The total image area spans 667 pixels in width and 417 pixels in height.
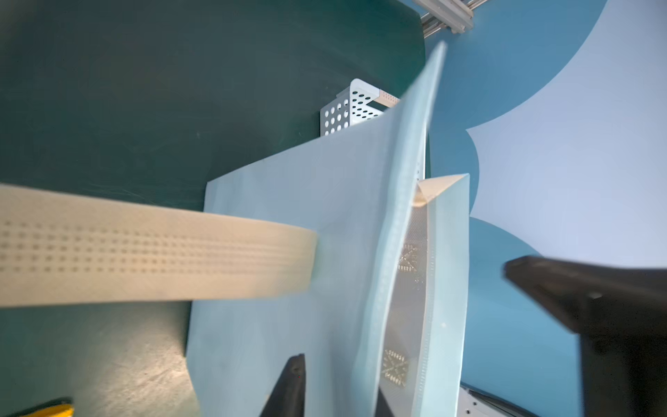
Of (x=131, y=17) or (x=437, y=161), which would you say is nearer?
(x=131, y=17)

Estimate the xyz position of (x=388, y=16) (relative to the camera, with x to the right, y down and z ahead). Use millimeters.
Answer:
(122, -393, 481)

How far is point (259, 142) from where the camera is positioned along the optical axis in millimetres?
324

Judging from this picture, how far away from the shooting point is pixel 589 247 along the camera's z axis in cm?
47.3

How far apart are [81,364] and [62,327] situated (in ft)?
0.13

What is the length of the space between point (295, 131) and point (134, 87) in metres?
0.19

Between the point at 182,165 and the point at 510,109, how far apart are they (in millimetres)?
652

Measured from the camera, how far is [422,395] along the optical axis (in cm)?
17.8

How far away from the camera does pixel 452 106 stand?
0.60 m

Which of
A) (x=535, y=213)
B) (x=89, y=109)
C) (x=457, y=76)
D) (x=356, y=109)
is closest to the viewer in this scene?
(x=89, y=109)

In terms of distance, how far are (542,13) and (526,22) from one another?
1.00 inches

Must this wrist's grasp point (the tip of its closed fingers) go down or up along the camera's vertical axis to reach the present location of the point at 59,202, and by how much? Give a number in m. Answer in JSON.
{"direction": "up", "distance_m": 0.054}

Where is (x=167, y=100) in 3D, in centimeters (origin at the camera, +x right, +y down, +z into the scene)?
(-17.7, -12.3, 25.6)

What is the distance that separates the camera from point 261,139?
32.4 cm

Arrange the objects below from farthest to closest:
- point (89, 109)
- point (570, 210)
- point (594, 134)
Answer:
point (570, 210)
point (594, 134)
point (89, 109)

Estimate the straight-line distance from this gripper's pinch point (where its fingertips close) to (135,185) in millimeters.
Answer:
264

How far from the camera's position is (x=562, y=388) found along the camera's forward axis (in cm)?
54.6

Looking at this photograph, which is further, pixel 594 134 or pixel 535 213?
pixel 535 213

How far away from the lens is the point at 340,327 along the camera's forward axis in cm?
8.8

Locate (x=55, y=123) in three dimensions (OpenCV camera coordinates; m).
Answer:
(-0.241, -0.080, 0.205)

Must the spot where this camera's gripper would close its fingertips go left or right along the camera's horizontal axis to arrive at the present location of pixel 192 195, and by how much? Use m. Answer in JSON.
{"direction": "left", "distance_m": 0.162}

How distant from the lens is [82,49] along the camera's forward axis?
213 millimetres

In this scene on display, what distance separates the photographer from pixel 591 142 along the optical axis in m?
0.45

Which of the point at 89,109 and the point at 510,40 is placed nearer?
the point at 89,109

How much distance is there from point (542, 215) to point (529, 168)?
0.338ft

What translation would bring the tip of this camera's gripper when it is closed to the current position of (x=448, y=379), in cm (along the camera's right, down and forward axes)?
(9.2, 6.4, 8.4)

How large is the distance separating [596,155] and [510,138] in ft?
0.47
